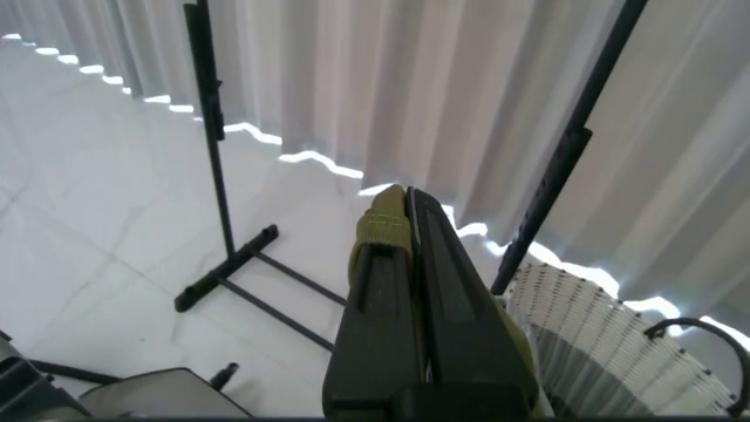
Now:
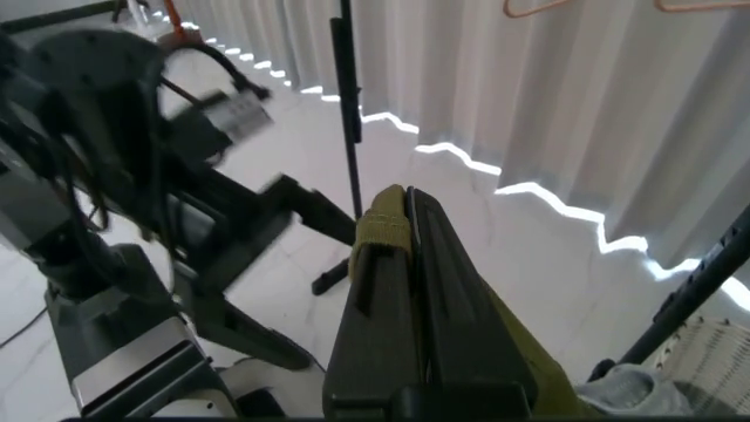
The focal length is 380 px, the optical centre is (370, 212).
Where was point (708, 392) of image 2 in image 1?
[540, 325]
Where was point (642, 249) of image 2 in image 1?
[483, 233]
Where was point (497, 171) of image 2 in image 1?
[359, 175]
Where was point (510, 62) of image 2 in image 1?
[363, 73]
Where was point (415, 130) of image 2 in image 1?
[277, 141]
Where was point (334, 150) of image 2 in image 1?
[190, 158]
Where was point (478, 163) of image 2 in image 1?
[342, 168]
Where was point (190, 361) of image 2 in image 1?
[22, 381]
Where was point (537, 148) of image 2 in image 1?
[392, 151]
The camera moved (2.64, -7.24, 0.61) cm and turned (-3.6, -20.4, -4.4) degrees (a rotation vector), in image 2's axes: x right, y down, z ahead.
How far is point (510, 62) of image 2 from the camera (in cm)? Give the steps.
Same point in image 1: (363, 73)
Lens distortion: small
Corrected for the turn = (363, 73) rotated by (3.6, 20.4, 4.4) degrees = (518, 40)
Disparity in y = 40 - 62 = -22 px
Pixels from centre = 40 - 212 = -172 px
Depth = (focal length × move down - pixels from centre × move ahead) / disparity = (380 × (-7.24) - (-172) × 0.61) / (-22) = (-2751.2 - (-104.92)) / (-22) = -2646.28 / (-22) = 120.3 cm
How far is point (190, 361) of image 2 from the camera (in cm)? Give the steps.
Same point in image 1: (22, 381)
Lens distortion: small
Corrected for the turn = (22, 381) rotated by (3.6, 20.4, 4.4) degrees = (212, 305)
Disparity in y = 305 - 361 = -56 px
Pixels from centre = 305 - 212 = 93 px
Depth = (focal length × move down - pixels from centre × move ahead) / disparity = (380 × (-7.24) - 93 × 0.61) / (-56) = (-2751.2 - 56.73) / (-56) = -2807.93 / (-56) = 50.1 cm
